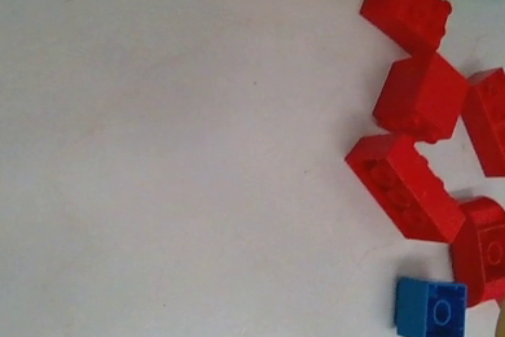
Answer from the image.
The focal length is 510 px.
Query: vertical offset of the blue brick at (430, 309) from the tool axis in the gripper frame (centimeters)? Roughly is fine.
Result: Move the gripper 13cm down.
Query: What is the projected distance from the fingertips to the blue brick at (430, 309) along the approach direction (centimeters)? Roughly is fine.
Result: Roughly 13cm.
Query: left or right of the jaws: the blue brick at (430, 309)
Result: Right for the blue brick at (430, 309).
